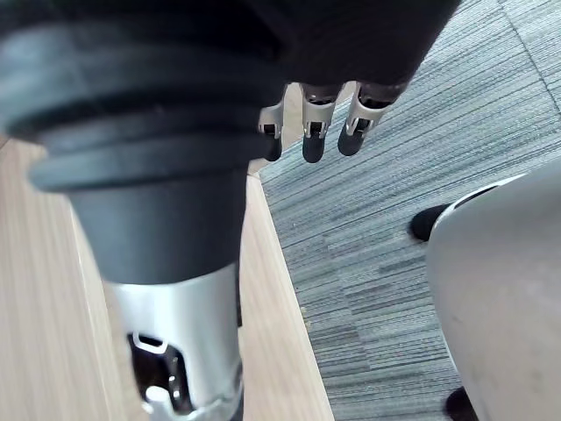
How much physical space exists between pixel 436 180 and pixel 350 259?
235 millimetres

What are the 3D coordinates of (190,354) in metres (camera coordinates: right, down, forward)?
(-0.019, 0.031, 0.061)

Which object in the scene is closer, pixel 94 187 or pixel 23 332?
pixel 94 187

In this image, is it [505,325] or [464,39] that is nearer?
[505,325]

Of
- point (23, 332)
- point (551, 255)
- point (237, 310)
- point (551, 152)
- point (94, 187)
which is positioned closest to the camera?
point (94, 187)

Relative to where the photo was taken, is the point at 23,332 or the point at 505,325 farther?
the point at 23,332

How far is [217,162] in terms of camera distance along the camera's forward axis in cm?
5.2

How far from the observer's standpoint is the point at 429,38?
0.073 metres

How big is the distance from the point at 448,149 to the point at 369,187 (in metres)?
0.161

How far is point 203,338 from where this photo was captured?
0.202 ft

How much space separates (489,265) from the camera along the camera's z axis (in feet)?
0.508

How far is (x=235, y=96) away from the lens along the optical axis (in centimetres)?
5.2

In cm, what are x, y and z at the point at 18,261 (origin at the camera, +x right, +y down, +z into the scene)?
(-28.1, 4.5, 28.7)

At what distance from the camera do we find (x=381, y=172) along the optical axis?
0.567 meters

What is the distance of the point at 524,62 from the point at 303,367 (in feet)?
2.402

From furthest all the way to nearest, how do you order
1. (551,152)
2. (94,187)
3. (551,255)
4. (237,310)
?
(551,152)
(551,255)
(237,310)
(94,187)

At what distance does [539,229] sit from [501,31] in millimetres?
583

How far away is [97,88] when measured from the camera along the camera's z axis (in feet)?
0.138

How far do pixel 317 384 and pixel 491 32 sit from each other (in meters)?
0.794

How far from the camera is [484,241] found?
16.1cm

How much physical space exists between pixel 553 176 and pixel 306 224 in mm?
504

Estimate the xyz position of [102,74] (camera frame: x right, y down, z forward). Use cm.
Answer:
(-2.7, -2.3, 4.2)

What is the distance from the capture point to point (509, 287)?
0.473ft
